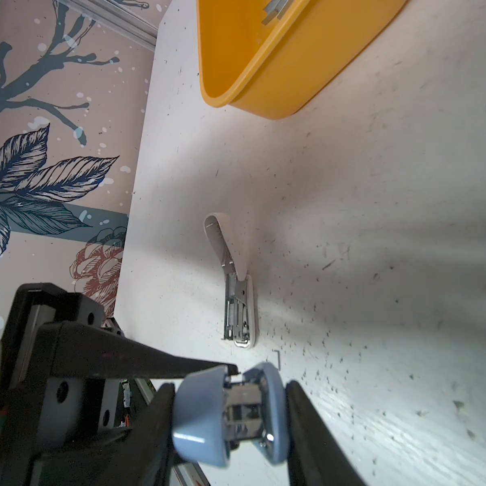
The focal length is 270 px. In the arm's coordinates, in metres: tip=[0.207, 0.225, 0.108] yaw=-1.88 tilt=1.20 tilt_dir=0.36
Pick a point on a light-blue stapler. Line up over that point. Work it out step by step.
Light-blue stapler: at (228, 416)
Spot straight below the gripper: (227, 394)
Offset right in the image ≈ 0.010 m
Offset up in the image ≈ -0.004 m
Image right, in the arm's axes = (cos(yaw), sin(yaw)) = (cos(-1.88), sin(-1.88)) = (-0.304, -0.953)
Image up, in the arm's axes = (-sin(yaw), cos(yaw)) = (0.953, -0.304)
Move = offset right × image right + offset up × image up = 0.010 × (-0.304, -0.953) + (-0.004) × (0.953, -0.304) = (-0.007, -0.008) m
Goal = tip + move = (0.207, 0.225) + (-0.007, -0.008) = (0.200, 0.217) m
Length of the move = √((-0.007)² + (-0.008)²) = 0.011 m
Lined up before moving (within 0.02 m)? 0.011 < 0.02, so yes
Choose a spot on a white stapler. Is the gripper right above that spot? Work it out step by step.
White stapler: at (236, 286)
Spot straight below the gripper: (227, 394)
Offset right in the image ≈ -0.102 m, ignoring height (the point only appears right of the landing spot because of the viewpoint)
Offset up in the image ≈ 0.059 m
Image right, in the arm's axes = (cos(yaw), sin(yaw)) = (cos(-1.88), sin(-1.88)) = (-0.304, -0.953)
Image up, in the arm's axes = (-sin(yaw), cos(yaw)) = (0.953, -0.304)
Move = offset right × image right + offset up × image up = -0.102 × (-0.304, -0.953) + 0.059 × (0.953, -0.304) = (0.087, 0.079) m
Goal = tip + move = (0.207, 0.225) + (0.087, 0.079) = (0.294, 0.304) m
Length of the move = √(0.087² + 0.079²) = 0.118 m
Lined up (within 0.02 m)? 0.118 ≥ 0.02, so no
